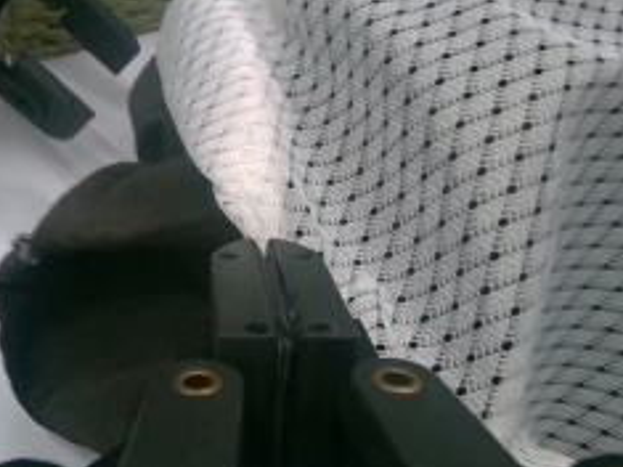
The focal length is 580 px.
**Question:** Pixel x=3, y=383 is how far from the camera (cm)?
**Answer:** approximately 20.2 cm

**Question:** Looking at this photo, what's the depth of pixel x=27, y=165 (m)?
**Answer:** approximately 0.283 m

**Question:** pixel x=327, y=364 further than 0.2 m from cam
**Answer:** no

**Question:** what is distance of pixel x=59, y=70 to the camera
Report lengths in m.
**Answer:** approximately 0.344 m

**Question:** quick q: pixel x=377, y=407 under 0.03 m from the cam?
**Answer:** no

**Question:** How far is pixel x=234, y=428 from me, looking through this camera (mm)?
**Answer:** approximately 61 mm

